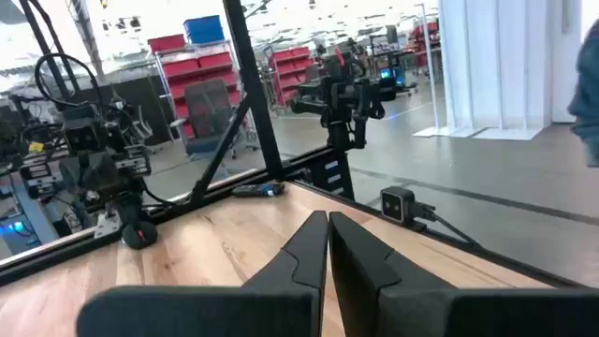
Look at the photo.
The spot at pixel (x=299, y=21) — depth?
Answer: ~447 centimeters
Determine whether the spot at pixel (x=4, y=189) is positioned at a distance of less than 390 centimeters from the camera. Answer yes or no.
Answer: yes
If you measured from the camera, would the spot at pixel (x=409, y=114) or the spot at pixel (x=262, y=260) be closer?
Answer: the spot at pixel (x=262, y=260)
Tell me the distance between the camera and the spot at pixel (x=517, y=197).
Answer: ~197 centimeters
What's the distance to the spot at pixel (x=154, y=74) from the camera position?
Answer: ~394 centimeters
